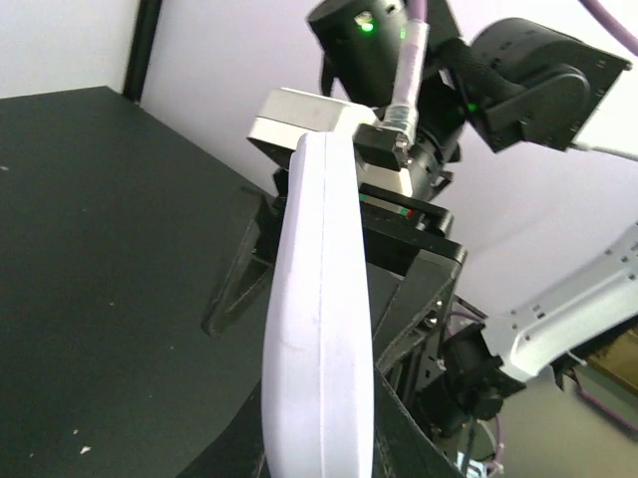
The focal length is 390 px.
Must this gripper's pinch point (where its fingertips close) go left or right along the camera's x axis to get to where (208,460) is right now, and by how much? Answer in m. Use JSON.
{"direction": "left", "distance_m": 0.016}

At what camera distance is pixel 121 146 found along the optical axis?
0.645 metres

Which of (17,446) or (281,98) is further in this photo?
(17,446)

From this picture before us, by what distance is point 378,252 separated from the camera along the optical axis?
0.202 m

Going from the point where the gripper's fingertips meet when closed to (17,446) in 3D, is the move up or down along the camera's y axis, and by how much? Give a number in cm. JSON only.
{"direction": "down", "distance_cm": 12.9}

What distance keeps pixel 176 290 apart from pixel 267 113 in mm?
383

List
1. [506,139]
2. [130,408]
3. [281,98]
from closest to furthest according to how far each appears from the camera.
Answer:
[281,98] < [506,139] < [130,408]

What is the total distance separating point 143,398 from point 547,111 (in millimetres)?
405

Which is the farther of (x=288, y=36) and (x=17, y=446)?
(x=288, y=36)

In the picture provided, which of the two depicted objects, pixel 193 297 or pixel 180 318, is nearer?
pixel 180 318

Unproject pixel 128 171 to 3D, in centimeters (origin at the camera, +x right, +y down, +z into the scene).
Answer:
(-29.9, -10.9, 60.8)

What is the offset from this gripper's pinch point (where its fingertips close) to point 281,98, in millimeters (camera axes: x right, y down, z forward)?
(-16, -90, 59)

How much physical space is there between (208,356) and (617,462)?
68.0 cm

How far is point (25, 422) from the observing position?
0.320 m

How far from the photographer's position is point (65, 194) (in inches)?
20.35

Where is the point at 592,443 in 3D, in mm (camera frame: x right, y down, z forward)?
(450, 333, 639)

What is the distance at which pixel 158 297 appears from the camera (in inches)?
18.37

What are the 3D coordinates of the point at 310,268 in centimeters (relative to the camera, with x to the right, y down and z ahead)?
(-0.2, 0.4, 6.6)

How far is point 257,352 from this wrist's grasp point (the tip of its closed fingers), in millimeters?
400

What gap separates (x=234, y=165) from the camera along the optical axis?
0.830 metres

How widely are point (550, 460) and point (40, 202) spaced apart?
30.97 inches

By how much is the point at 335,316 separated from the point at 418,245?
128mm

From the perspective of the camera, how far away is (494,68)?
0.229m

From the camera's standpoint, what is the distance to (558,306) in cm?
39.4

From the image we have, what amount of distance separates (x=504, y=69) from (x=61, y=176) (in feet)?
1.835

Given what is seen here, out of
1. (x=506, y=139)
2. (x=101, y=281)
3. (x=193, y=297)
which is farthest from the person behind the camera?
(x=193, y=297)

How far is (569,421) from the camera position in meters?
0.653
